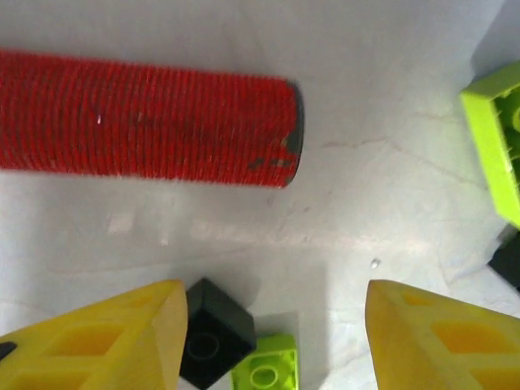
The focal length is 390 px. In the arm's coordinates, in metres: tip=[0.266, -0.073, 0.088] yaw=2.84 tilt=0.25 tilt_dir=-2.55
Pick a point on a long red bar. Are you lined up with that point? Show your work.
Long red bar: at (131, 125)
Where the gripper would land: (247, 194)
Offset right in the image ~ -0.036 m
Offset up in the image ~ 0.038 m
Image right, in the arm's axes = (cos(yaw), sin(yaw)) = (cos(2.84), sin(2.84)) = (-0.955, 0.297)
Image up, in the arm's axes = (-sin(yaw), cos(yaw)) = (-0.297, -0.955)
Move = offset right * image right + offset up * image up = -0.036 * (-0.955, 0.297) + 0.038 * (-0.297, -0.955) = (0.023, -0.047) m
New position = tip + move = (0.266, -0.073) + (0.023, -0.047) = (0.289, -0.120) m
Length of the move = sqrt(0.023**2 + (-0.047)**2) = 0.052 m
Lined up (within 0.02 m)? 0.052 >= 0.02, so no
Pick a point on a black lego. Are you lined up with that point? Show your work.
Black lego: at (214, 346)
Where the gripper would land: (247, 194)
Offset right in the image ~ -0.017 m
Offset up in the image ~ -0.058 m
Image right, in the arm's axes = (cos(yaw), sin(yaw)) = (cos(2.84), sin(2.84)) = (-0.955, 0.297)
Image up, in the arm's axes = (-sin(yaw), cos(yaw)) = (-0.297, -0.955)
Move = offset right * image right + offset up * image up = -0.017 * (-0.955, 0.297) + (-0.058) * (-0.297, -0.955) = (0.033, 0.050) m
New position = tip + move = (0.266, -0.073) + (0.033, 0.050) = (0.299, -0.023) m
Length of the move = sqrt(0.033**2 + 0.050**2) = 0.060 m
Lined up (within 0.02 m)? 0.060 >= 0.02, so no
